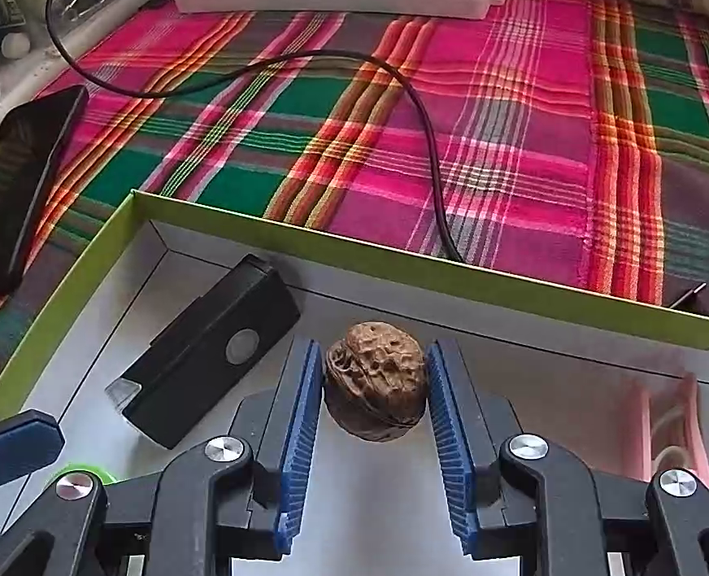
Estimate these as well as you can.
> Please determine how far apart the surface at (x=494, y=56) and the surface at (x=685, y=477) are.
It comes to 24.4cm.
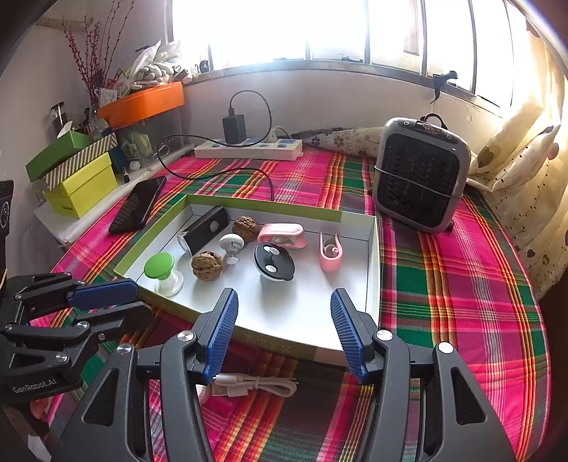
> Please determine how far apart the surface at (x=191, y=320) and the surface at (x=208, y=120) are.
It comes to 58.9cm.
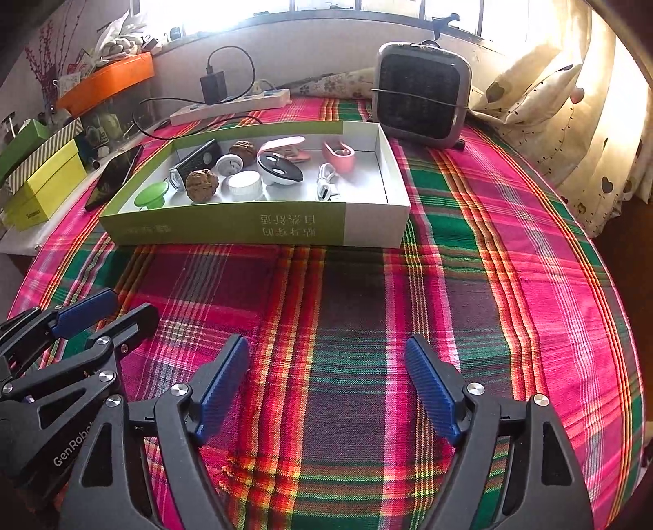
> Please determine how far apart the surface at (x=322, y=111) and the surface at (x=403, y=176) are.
It comes to 24.3cm.
